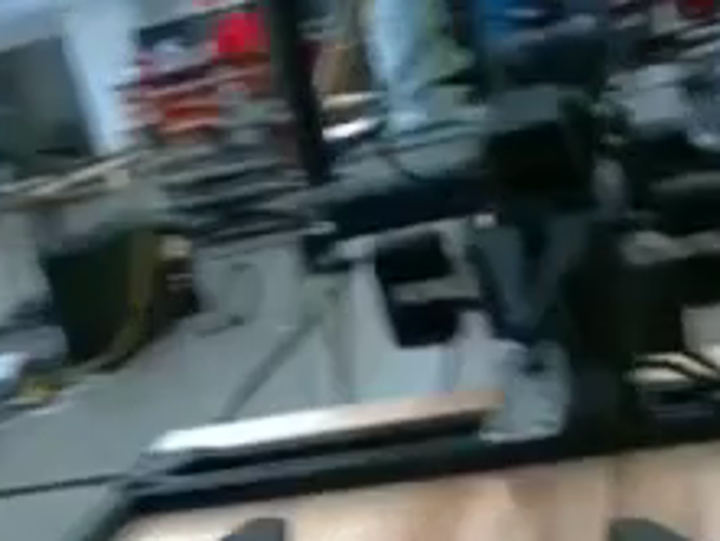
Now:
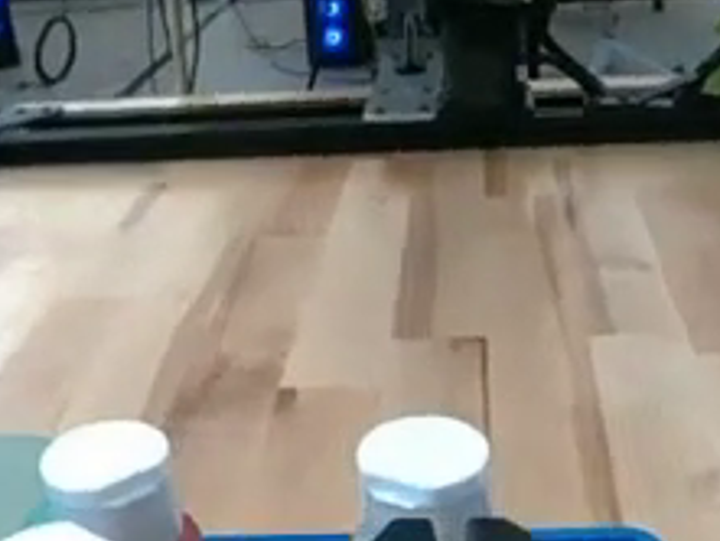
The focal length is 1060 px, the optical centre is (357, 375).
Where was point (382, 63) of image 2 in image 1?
[507, 357]
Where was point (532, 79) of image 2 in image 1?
[654, 371]
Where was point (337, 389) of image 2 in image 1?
out of view
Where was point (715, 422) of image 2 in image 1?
out of view
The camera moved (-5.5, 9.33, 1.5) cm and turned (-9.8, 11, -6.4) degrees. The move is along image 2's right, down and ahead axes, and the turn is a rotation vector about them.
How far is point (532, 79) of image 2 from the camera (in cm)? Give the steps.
Match in image 1: (654, 371)
Lens distortion: small
Corrected for the turn = (654, 371) rotated by (9.8, -11, 6.4) degrees = (454, 212)
Parallax in y = 212 − 79 = 133 px
Pixels from centre = 212 − 375 = -163 px
Depth = (focal length × move down − pixels from centre × move ahead) ÷ parallax = (1060 × 9.33 − (-163) × 1.5) ÷ 133 = (9889.8 − (-244.5)) ÷ 133 = 10134.3 ÷ 133 = 76.2 cm
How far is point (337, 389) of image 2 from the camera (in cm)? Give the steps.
Match in image 1: out of view, so can't triangulate
Depth ≈ 44.4 cm
